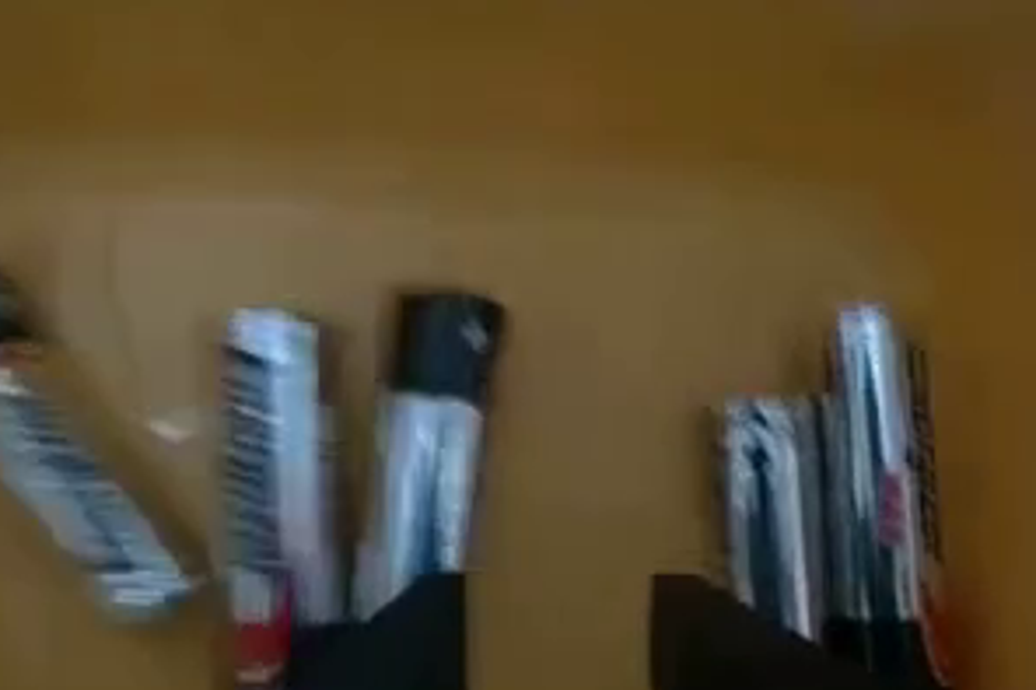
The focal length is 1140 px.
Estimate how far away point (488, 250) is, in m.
0.146
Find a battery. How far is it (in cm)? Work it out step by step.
Position in the image: (278, 443)
Opposite edges: (272, 308), (287, 655)
Size in the image = √((287 - 272)² + (655 - 308)²) = 347 px
Physical size ≈ 4.1 cm
Distance from the camera = focal length · physical size / size in the image = 1140 · 4.1 / 347 = 13.5 cm
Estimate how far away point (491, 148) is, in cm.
13.9
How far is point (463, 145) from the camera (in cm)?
13.9
